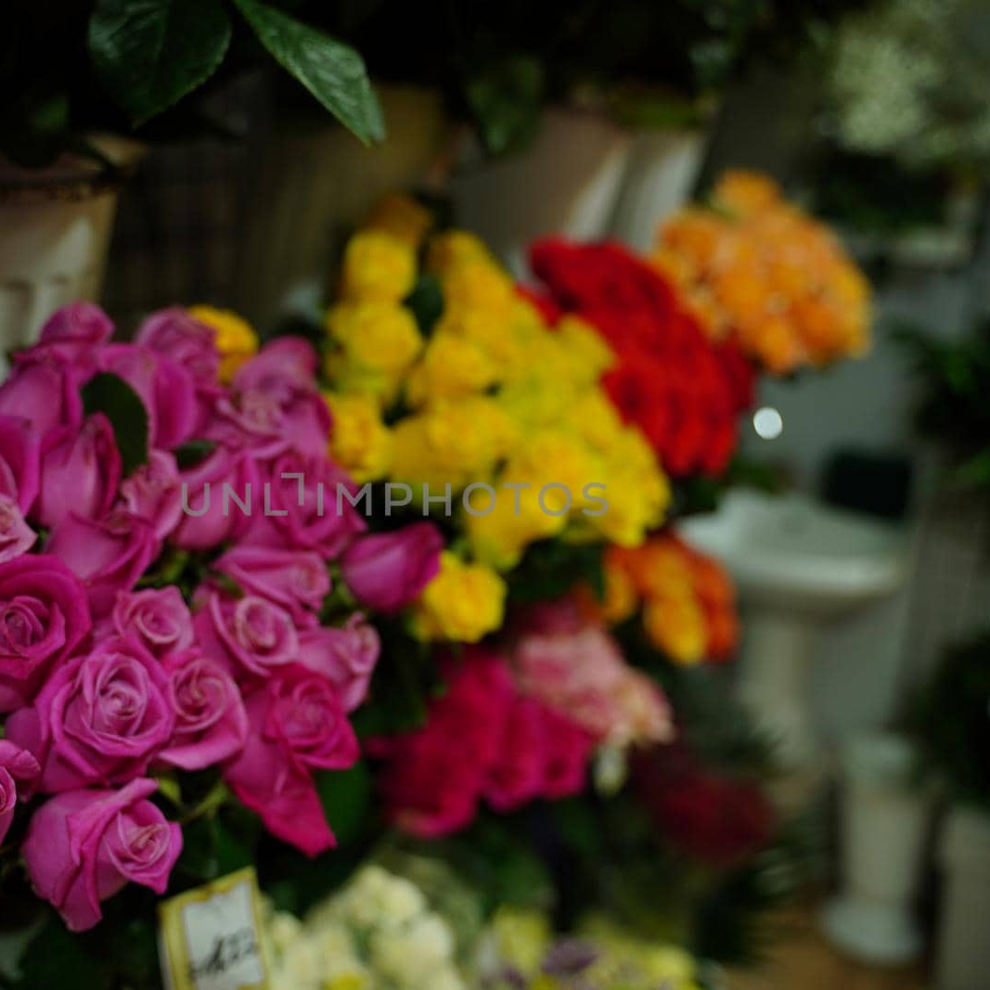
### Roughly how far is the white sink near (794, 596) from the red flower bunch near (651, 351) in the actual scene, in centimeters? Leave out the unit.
241.3

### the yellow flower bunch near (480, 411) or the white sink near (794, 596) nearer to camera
yellow flower bunch

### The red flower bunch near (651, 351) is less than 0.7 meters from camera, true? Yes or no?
No.

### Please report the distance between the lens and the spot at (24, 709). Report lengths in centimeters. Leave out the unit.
116.6

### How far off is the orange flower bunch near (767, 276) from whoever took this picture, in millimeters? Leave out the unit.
1989

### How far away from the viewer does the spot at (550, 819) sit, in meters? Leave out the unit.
1.868

